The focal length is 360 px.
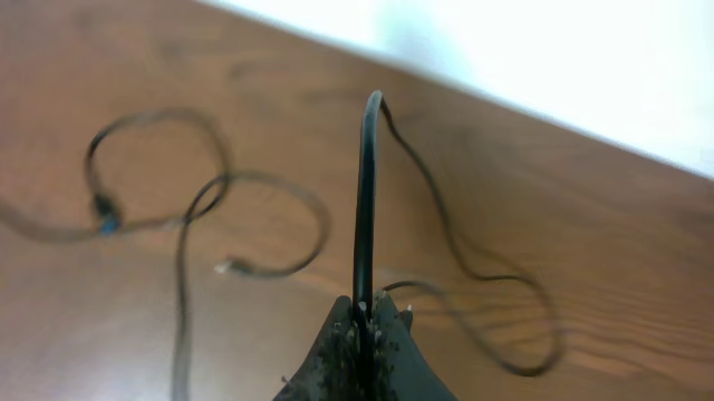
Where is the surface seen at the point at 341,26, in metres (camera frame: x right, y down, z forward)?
(-0.017, -0.245, 0.510)

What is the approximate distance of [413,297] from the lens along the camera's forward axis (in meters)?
0.452

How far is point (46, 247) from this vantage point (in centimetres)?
38.6

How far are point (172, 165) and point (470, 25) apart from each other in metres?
0.411

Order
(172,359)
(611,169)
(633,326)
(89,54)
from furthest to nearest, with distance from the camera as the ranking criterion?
1. (611,169)
2. (633,326)
3. (89,54)
4. (172,359)

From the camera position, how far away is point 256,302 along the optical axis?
413 millimetres

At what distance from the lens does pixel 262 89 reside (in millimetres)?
495

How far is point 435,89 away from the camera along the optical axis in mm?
554

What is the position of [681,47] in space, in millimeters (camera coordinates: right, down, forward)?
(376, -175, 413)

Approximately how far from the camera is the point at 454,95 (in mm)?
559

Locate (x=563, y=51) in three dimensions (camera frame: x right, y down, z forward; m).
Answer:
(0.269, -0.189, 0.459)

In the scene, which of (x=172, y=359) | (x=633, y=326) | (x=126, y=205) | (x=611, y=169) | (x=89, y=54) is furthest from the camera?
(x=611, y=169)

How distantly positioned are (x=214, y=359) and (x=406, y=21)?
0.472 m

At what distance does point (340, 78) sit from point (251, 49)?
0.432 ft

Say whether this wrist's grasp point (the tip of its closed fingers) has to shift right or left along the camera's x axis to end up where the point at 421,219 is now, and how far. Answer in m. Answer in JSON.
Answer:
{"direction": "right", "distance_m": 0.090}

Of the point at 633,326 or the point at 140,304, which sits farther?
the point at 633,326

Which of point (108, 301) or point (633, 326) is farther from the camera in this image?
point (633, 326)

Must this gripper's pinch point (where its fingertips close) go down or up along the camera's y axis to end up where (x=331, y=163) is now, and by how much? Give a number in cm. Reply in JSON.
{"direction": "up", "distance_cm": 8.3}

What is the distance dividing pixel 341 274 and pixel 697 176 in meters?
0.639

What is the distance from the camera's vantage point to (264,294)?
417mm

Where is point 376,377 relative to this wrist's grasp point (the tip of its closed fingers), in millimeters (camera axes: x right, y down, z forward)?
(4, -5, -35)

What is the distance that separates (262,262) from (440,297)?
225mm

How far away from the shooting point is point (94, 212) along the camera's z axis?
0.406 m

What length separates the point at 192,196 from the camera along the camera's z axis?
434 millimetres

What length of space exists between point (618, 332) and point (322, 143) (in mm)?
483

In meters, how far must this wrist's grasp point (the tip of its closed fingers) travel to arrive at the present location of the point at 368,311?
0.015

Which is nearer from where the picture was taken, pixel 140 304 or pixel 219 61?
pixel 140 304
